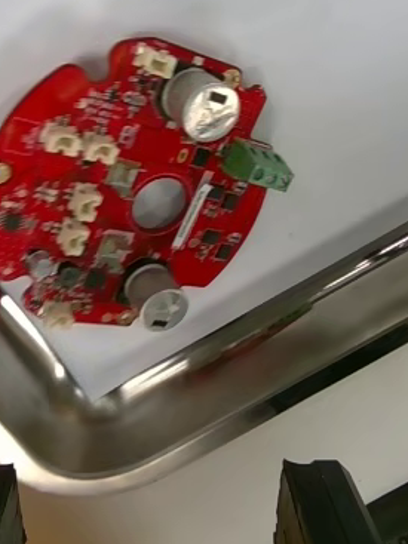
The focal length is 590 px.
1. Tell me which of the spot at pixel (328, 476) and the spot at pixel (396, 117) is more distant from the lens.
The spot at pixel (396, 117), it's more distant.
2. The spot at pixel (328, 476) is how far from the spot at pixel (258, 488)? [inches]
Straight line: 7.5 inches.
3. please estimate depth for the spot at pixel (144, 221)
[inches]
Its depth is about 7.0 inches.
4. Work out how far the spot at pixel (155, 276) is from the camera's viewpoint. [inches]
It's 7.1 inches away.
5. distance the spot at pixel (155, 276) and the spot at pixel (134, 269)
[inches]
approx 0.3 inches
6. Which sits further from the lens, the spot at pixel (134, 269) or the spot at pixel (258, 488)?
The spot at pixel (258, 488) is deeper.
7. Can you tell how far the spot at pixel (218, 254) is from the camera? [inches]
Roughly 7.7 inches.
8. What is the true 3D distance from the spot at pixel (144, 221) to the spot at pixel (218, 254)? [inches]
1.2 inches
